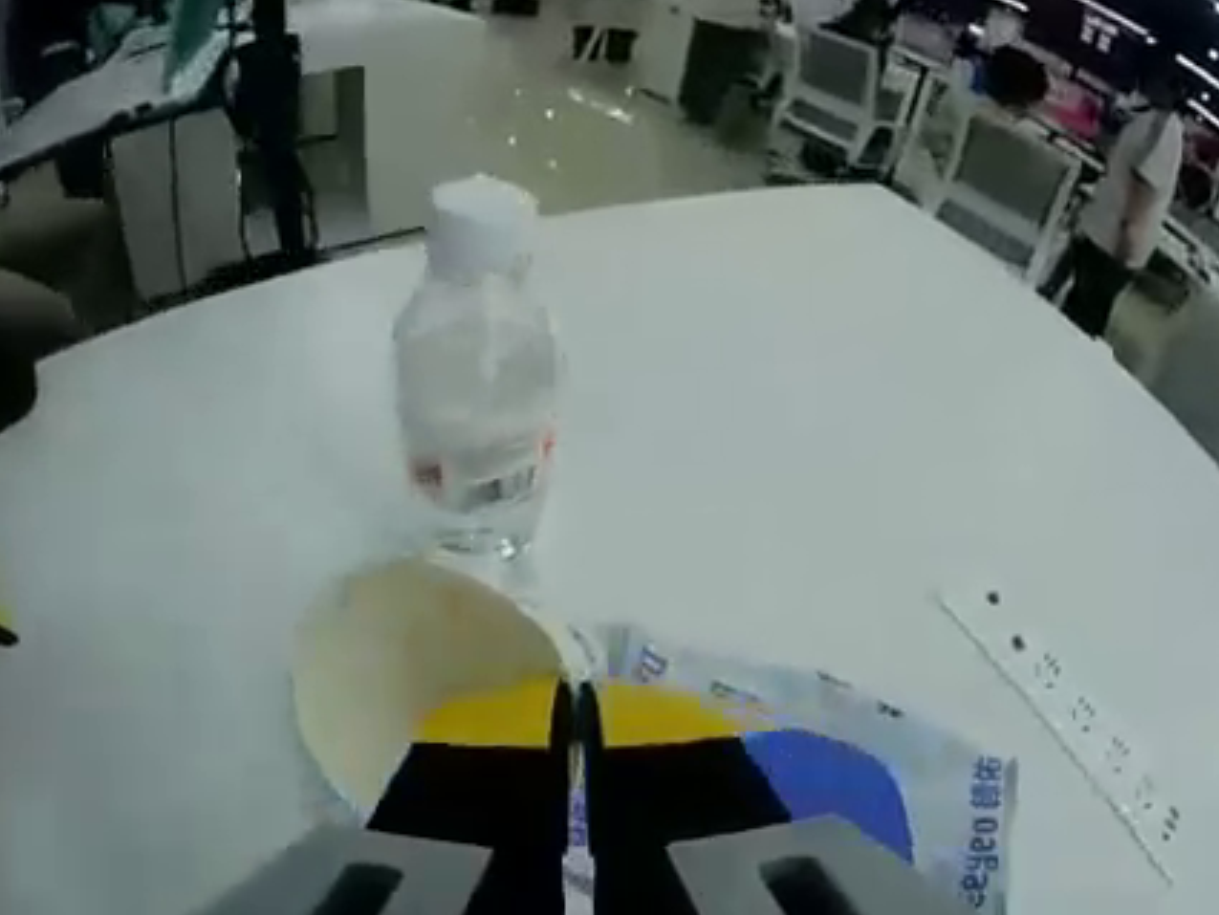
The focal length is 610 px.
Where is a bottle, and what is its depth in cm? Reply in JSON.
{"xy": [477, 339], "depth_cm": 19.8}
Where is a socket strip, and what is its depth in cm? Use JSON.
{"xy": [1011, 641], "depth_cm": 27.8}
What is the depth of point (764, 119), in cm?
298.3
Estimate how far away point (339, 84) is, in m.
1.64
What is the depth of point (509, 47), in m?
4.35
